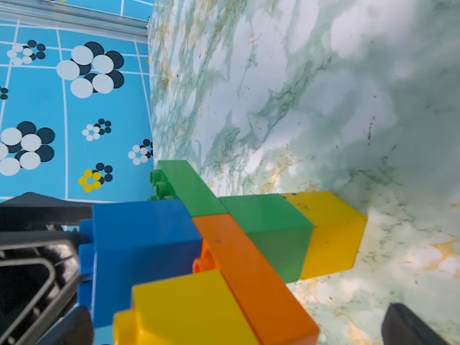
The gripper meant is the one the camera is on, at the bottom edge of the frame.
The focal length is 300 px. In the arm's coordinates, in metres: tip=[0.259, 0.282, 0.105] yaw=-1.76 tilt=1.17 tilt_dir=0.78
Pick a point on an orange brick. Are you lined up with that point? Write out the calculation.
Orange brick: at (252, 275)
Going straight down, the gripper lands at: (231, 322)
Gap right in the picture ≈ -0.001 m
Gap up in the picture ≈ 0.012 m
Picture right, in the arm's axes = (cos(yaw), sin(yaw)) = (cos(-1.76), sin(-1.76)) = (-0.188, -0.982)
Picture up, in the arm's axes = (-sin(yaw), cos(yaw)) = (0.982, -0.188)
Move = gap right × picture right + gap up × picture up = -0.001 × (-0.188, -0.982) + 0.012 × (0.982, -0.188) = (0.012, -0.001) m
New position = tip + move = (0.259, 0.282) + (0.012, -0.001) = (0.271, 0.281) m
Distance to move = √(0.012² + (-0.001)²) = 0.012 m
Lined up (within 0.02 m)? 0.012 < 0.02, so yes
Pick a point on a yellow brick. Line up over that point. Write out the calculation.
Yellow brick: at (187, 321)
Going straight down, the gripper lands at: (231, 322)
Gap right in the picture ≈ 0.007 m, after correcting for the viewing angle (in raw pixels, the point is left of the landing spot)
Gap up in the picture ≈ 0.006 m
Picture right, in the arm's axes = (cos(yaw), sin(yaw)) = (cos(-1.76), sin(-1.76)) = (-0.188, -0.982)
Picture up, in the arm's axes = (-sin(yaw), cos(yaw)) = (0.982, -0.188)
Move = gap right × picture right + gap up × picture up = 0.007 × (-0.188, -0.982) + 0.006 × (0.982, -0.188) = (0.005, -0.008) m
New position = tip + move = (0.259, 0.282) + (0.005, -0.008) = (0.264, 0.274) m
Distance to move = √(0.005² + (-0.008)²) = 0.009 m
Lined up already (within 0.02 m)? 0.009 < 0.02, so yes
